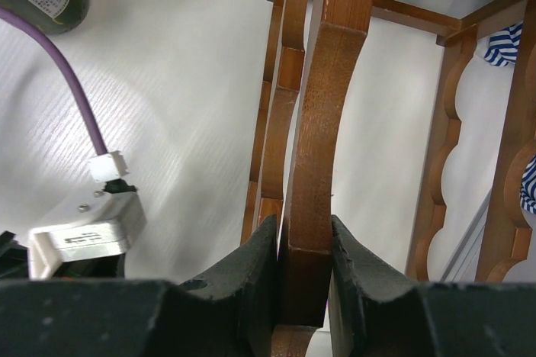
distance left right from fingers to the bottle? (in inches)
Answer: Something like 8.2 in left.
if the hand moves 5 in straight ahead, does it still fall short of the bottle
Answer yes or no.
Answer: Yes
